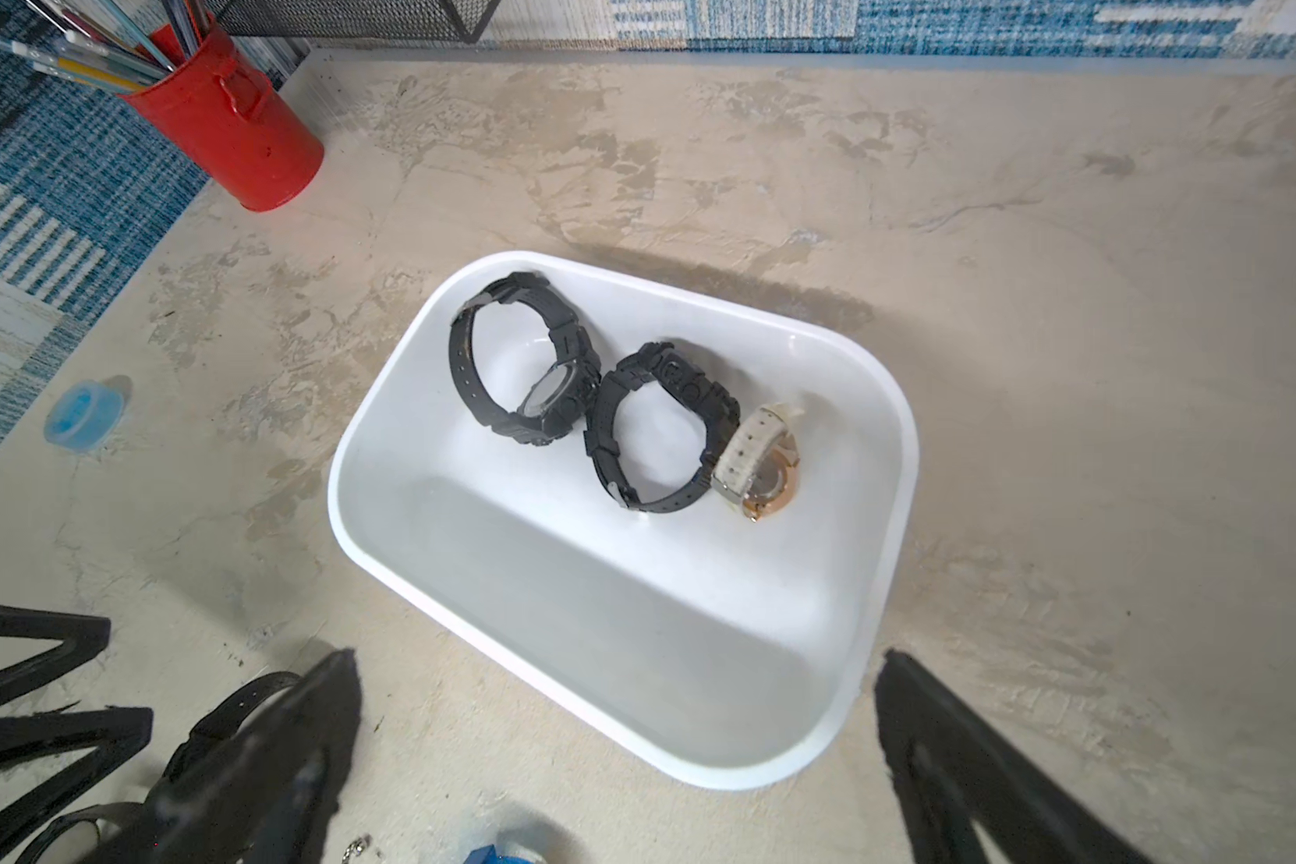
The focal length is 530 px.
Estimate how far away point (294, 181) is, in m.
0.48
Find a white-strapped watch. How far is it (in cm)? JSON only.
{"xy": [757, 455], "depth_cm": 21.5}
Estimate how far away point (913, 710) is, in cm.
8.5
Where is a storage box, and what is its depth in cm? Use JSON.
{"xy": [904, 455], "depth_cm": 19.1}
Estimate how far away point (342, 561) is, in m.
0.31
